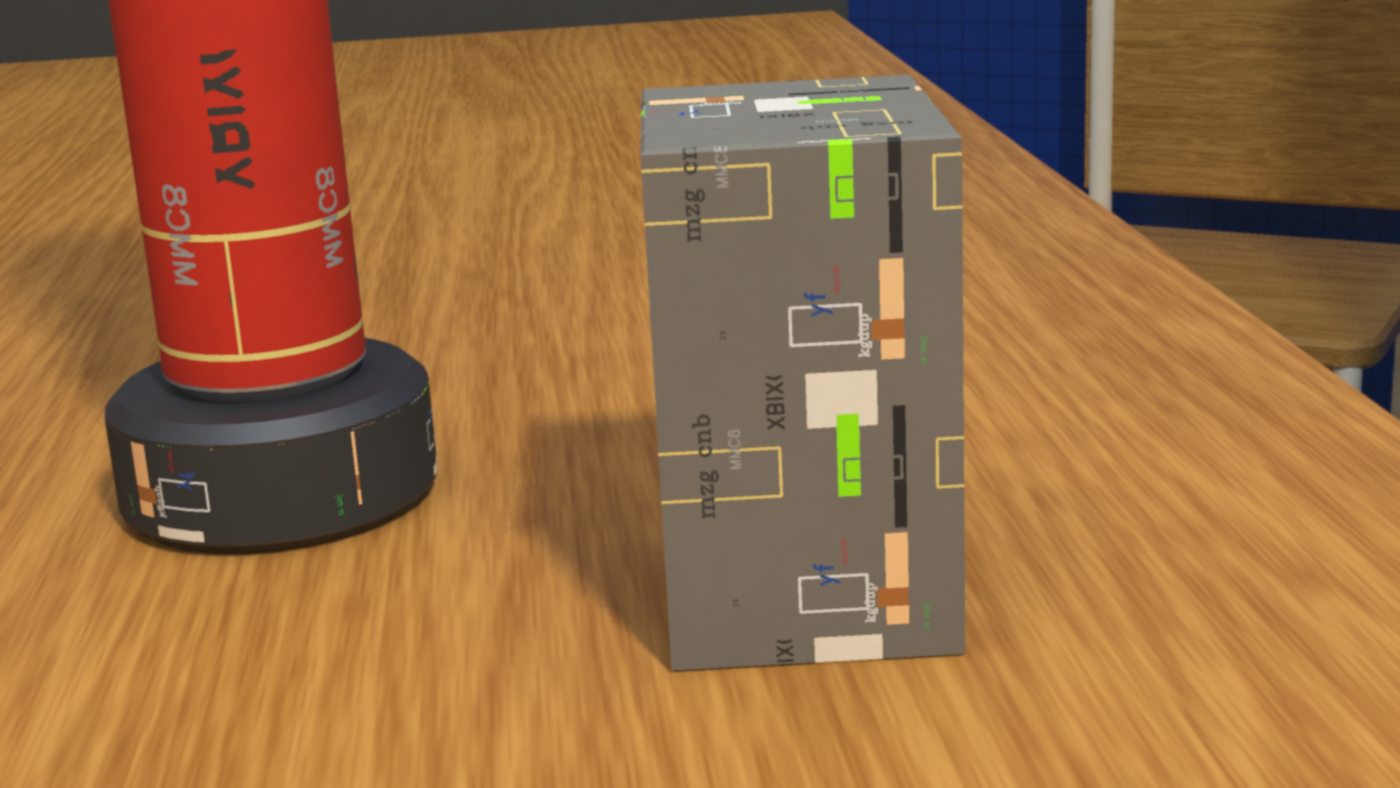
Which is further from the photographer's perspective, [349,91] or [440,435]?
[349,91]

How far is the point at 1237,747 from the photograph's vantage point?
0.370m

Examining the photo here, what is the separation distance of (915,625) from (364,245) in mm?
441

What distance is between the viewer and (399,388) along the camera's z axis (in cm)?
49.9

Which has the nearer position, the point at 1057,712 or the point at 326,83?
the point at 1057,712

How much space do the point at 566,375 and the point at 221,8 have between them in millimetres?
193

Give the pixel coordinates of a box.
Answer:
(807, 370)

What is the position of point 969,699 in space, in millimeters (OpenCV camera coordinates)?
(55, 63, 394)

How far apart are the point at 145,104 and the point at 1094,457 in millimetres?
263

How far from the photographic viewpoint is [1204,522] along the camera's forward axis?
47.5 cm

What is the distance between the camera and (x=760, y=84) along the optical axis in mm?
443

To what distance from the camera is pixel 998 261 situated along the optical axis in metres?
0.720

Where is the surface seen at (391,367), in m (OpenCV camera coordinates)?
(-0.083, -0.007, 0.513)

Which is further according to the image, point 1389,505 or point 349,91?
point 349,91

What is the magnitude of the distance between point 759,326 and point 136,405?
0.190m

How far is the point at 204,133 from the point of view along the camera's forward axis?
0.465 m

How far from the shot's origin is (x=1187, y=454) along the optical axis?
20.48 inches

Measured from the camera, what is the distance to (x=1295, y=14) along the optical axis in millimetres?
2234
